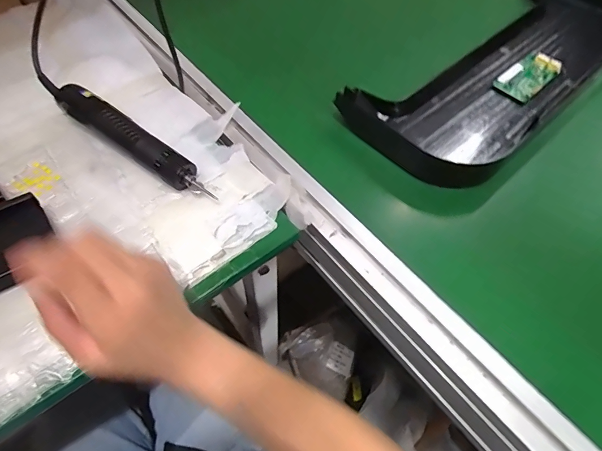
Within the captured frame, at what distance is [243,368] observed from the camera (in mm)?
277

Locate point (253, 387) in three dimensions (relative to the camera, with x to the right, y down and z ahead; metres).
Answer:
(-0.036, 0.118, 0.280)

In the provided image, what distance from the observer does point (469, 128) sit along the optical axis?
0.501 m

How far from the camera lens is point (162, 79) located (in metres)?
0.497

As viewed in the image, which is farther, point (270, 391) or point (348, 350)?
point (348, 350)

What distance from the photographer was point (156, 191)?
0.407 metres

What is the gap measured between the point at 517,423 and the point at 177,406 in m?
0.383

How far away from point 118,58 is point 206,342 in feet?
1.417

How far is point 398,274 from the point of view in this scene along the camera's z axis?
38.2 centimetres

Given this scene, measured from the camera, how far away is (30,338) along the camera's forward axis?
1.033 feet

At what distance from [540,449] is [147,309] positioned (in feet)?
1.081

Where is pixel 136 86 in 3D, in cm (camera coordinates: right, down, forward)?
(-21.4, -18.1, 48.9)

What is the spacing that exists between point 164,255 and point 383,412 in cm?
69.7

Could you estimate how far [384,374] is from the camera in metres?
0.885

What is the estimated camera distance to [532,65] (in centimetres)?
54.0

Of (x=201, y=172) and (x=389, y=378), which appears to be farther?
(x=389, y=378)

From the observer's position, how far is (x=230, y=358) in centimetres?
27.3

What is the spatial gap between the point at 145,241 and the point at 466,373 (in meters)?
0.320

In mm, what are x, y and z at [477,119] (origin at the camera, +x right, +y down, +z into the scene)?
(219, -133, 500)

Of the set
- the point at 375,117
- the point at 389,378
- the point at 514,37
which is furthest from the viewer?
the point at 389,378

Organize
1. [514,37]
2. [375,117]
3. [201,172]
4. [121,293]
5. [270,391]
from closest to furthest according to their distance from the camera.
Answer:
[121,293] → [270,391] → [201,172] → [375,117] → [514,37]

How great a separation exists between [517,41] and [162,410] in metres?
0.699
